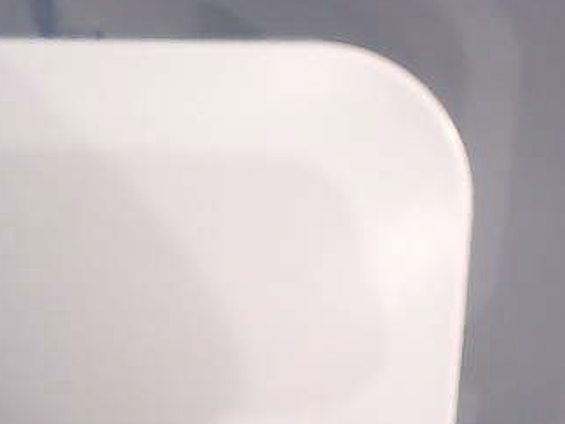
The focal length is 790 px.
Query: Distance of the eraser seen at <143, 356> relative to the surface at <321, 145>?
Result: 1.1 inches
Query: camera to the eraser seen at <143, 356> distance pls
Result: 3.2 inches
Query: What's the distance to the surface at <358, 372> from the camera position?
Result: 3.3 inches
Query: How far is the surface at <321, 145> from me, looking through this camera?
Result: 3.2 inches
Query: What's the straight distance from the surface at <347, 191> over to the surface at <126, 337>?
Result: 1.1 inches
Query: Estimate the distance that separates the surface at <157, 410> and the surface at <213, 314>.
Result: 0.5 inches
